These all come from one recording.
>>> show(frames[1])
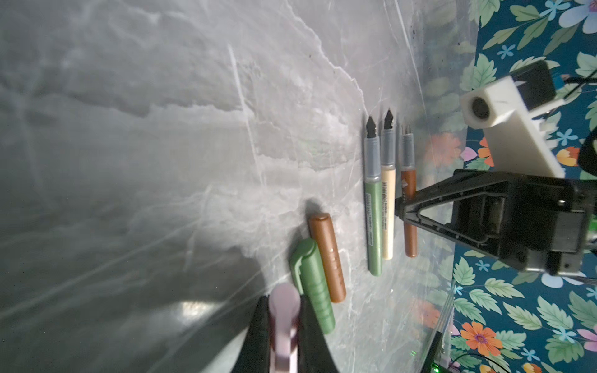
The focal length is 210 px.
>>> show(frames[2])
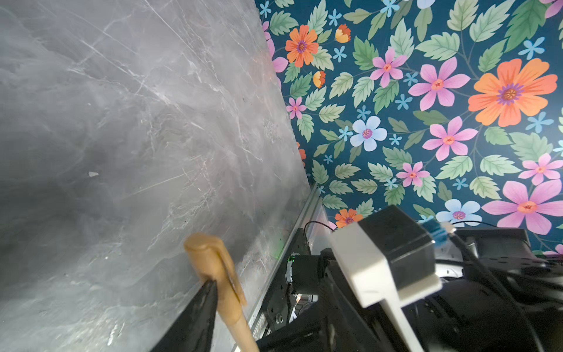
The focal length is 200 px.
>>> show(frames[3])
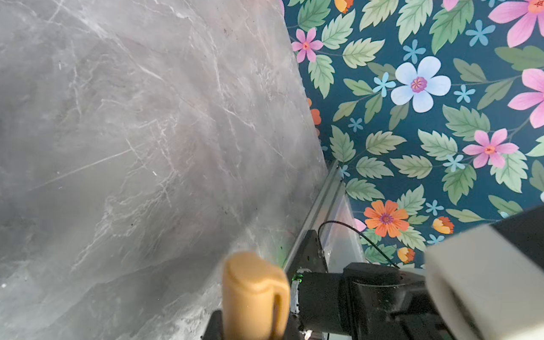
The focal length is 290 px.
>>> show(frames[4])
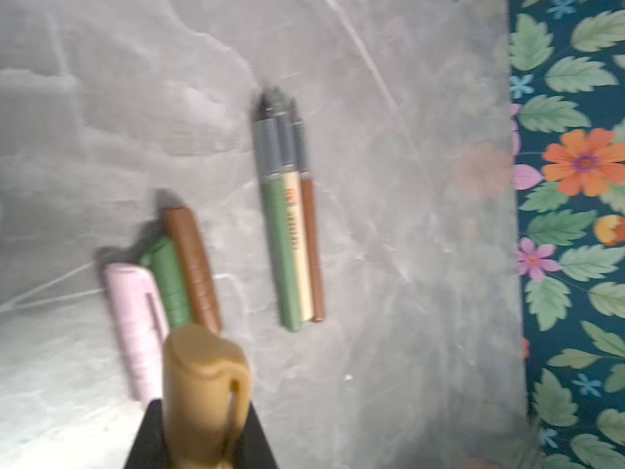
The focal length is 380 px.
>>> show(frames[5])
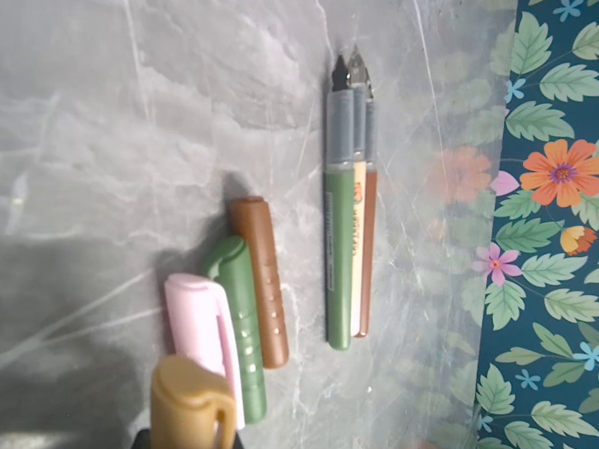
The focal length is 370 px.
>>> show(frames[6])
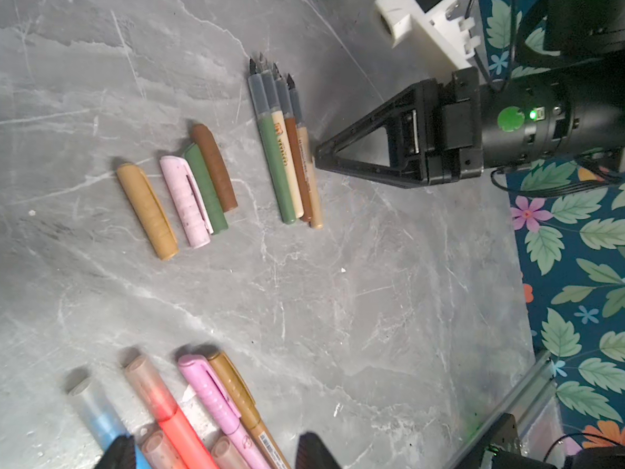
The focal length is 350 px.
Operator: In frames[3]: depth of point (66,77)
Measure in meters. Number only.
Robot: 0.17
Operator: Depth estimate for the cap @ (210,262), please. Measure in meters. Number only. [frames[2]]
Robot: 0.09
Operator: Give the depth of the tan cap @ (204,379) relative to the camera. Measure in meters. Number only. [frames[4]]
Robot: 0.06
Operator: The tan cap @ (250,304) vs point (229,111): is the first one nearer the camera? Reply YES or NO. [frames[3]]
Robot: YES
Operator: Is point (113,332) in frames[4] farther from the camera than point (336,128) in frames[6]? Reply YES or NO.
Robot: NO
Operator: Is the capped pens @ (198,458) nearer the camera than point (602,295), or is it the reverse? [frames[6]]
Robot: capped pens @ (198,458)
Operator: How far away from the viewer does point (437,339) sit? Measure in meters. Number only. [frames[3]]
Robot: 0.14
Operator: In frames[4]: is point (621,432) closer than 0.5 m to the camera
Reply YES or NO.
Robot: NO
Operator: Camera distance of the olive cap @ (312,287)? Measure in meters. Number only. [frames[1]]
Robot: 0.11
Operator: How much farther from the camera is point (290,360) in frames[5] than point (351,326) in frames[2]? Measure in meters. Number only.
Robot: 0.10
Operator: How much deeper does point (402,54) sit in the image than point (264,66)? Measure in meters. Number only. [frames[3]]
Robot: 0.11
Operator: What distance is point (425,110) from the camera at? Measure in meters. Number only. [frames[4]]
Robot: 0.38
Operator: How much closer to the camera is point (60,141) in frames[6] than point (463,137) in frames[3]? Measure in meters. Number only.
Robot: 0.35
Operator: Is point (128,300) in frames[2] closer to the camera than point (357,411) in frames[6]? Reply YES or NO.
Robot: YES
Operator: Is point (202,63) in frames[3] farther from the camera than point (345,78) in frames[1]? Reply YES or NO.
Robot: YES
